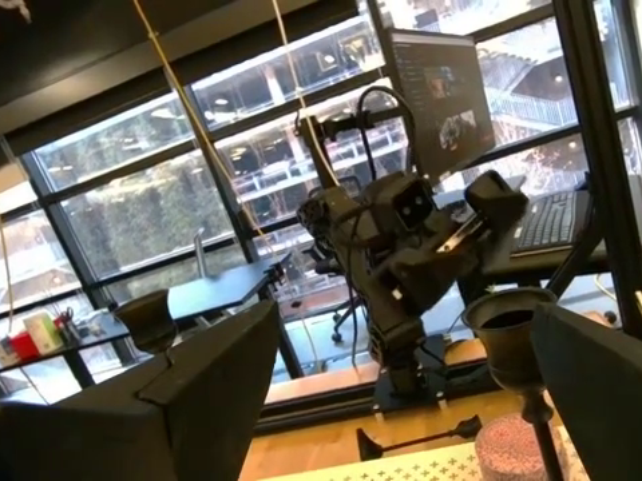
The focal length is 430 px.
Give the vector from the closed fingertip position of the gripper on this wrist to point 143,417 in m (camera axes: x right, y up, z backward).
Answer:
(-0.043, -0.002, 0.051)

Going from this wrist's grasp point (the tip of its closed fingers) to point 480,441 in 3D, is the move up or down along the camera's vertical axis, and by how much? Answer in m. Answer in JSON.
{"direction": "down", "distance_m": 0.132}

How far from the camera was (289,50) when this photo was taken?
314.7 cm

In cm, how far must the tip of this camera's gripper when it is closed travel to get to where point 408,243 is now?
45.2

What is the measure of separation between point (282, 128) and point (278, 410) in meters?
2.801

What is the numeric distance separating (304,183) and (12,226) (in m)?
2.590

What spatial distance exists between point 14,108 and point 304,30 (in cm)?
232.4

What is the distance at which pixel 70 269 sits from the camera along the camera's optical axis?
3.974 m

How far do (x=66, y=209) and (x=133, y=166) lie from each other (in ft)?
2.436

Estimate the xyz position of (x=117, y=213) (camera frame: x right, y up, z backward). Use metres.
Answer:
(-1.688, 0.228, -3.787)

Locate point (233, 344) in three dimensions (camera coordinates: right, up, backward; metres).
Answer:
(-0.016, -0.019, -0.081)

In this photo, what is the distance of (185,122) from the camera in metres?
3.484

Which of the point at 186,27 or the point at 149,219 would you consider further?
the point at 149,219

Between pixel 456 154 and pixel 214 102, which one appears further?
pixel 214 102

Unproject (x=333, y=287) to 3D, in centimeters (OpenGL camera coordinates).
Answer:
(10.9, -37.4, -341.7)

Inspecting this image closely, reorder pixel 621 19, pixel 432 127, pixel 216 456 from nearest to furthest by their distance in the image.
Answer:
pixel 216 456 → pixel 432 127 → pixel 621 19

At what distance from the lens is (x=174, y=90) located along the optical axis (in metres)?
3.336

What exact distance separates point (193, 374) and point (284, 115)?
341.6 centimetres

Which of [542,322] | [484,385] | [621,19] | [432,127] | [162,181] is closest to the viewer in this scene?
[542,322]

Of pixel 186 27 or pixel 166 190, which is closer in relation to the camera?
pixel 186 27

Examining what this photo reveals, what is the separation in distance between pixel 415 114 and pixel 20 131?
3805mm

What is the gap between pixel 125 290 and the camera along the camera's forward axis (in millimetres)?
3913

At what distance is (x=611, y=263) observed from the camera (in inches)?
22.68

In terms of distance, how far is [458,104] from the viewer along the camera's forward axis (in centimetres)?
120.1

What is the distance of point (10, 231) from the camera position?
3.986 m

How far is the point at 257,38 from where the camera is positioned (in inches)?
123.54

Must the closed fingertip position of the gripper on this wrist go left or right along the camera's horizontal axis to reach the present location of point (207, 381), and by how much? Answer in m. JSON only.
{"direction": "left", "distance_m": 0.039}
